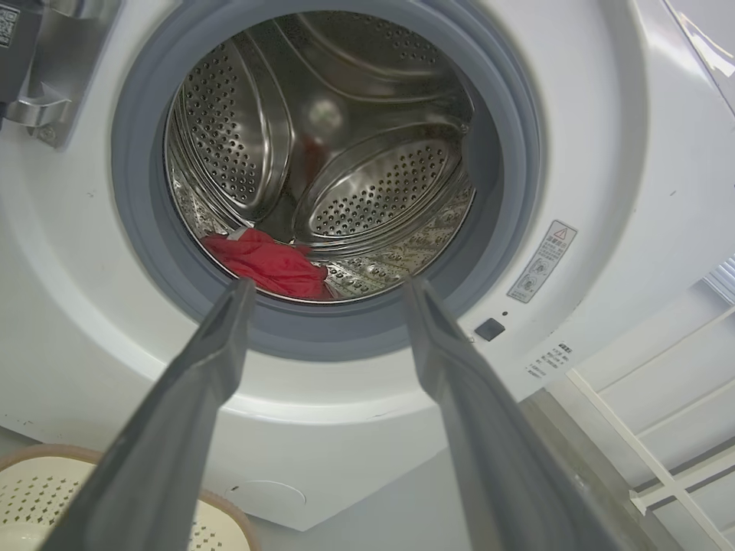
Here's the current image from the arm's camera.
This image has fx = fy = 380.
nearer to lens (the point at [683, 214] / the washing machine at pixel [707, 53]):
washing machine at pixel [707, 53]
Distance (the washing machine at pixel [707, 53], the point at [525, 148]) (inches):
5
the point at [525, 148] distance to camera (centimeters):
29
